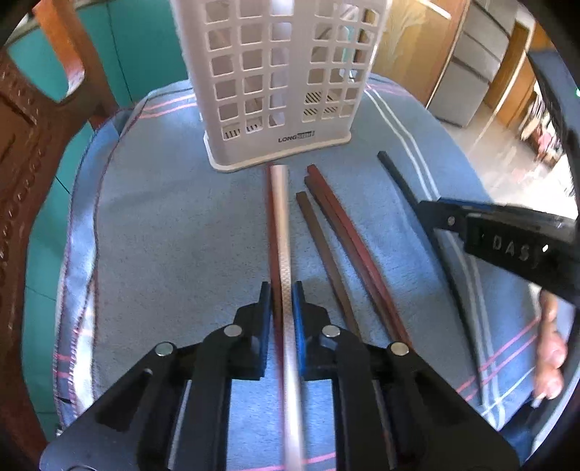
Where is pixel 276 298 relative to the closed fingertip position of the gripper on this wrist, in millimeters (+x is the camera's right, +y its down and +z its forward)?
(-2, 1, -8)

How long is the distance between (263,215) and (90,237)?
0.14 m

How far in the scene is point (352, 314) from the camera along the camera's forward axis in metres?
0.12

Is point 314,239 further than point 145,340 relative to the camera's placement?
Yes

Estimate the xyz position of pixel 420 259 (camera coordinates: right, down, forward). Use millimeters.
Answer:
(102, 19, 138)

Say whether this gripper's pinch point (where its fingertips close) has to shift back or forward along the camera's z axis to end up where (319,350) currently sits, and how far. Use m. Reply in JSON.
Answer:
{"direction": "back", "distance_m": 0.058}

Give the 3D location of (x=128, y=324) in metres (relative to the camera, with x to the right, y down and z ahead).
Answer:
(-0.093, 0.055, 0.105)

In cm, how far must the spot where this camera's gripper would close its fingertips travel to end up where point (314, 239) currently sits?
4.0

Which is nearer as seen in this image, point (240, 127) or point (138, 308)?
point (138, 308)

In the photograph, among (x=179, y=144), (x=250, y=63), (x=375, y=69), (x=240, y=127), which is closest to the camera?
(x=250, y=63)

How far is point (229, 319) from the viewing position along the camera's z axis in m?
0.12

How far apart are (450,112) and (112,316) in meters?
1.81

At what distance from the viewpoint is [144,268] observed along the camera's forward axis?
0.12 metres

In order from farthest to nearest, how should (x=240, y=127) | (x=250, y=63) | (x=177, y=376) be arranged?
(x=240, y=127)
(x=250, y=63)
(x=177, y=376)

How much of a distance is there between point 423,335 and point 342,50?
196 mm

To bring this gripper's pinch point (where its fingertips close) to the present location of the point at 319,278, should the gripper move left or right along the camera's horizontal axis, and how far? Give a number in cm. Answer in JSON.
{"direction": "right", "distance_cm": 2.4}

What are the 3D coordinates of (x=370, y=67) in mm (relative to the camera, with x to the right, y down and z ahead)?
(69, -128, 125)

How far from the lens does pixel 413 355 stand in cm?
6.0

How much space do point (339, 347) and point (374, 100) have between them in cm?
26.4

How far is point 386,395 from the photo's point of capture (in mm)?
55

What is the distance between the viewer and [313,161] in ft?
0.58

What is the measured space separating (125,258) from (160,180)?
0.07 m

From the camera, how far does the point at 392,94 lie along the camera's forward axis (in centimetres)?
22.8

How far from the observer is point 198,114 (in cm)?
19.6

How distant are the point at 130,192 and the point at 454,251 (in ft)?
0.87

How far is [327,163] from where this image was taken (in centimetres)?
17.7
